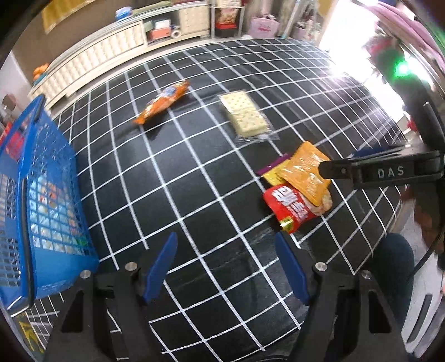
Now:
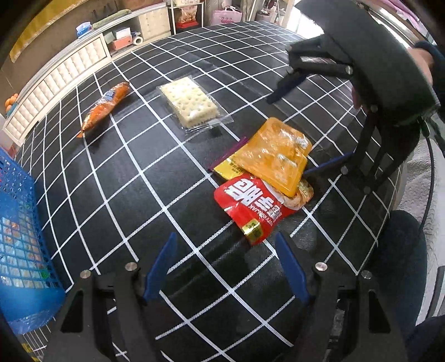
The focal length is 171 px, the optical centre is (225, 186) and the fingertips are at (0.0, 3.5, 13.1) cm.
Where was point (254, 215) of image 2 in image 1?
[289, 213]
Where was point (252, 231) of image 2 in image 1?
[287, 225]
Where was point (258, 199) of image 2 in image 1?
[294, 203]
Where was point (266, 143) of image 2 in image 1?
[302, 163]
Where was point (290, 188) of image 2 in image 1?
[316, 199]
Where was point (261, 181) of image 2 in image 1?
[297, 190]
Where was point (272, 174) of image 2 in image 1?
[305, 187]
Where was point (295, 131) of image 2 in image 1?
[323, 156]
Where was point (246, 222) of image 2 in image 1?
[283, 218]
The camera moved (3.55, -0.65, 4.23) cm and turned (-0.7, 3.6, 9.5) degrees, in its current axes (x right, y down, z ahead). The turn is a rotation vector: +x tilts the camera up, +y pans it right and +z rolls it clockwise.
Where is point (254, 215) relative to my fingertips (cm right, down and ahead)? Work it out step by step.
In image 1: (289, 213)
Lens distortion: too large to triangulate
Depth ≈ 12.6 cm
Right of the camera = (x − centre x) × depth / focal length = (254 − 225) × 12.6 / 171 = 2.1 cm
Down from the camera = (y − centre y) × depth / focal length = (215 − 186) × 12.6 / 171 = 2.1 cm
Offset = (right, down, depth) − fingertips = (2.1, 2.1, 12.6) − (0.0, 3.5, 13.1) = (2.1, -1.4, -0.5) cm
If I closed now, would that point be between the fingertips? maybe
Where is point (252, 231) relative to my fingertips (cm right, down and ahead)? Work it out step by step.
In image 1: (287, 225)
Lens distortion: too large to triangulate
Depth ≈ 12.4 cm
Right of the camera ≈ 2.1 cm
Down from the camera ≈ 3.4 cm
Offset = (right, down, depth) − fingertips = (2.1, 3.4, 12.4) − (0.0, 3.5, 13.1) = (2.1, -0.1, -0.7) cm
If I closed now, would that point be between the fingertips? maybe
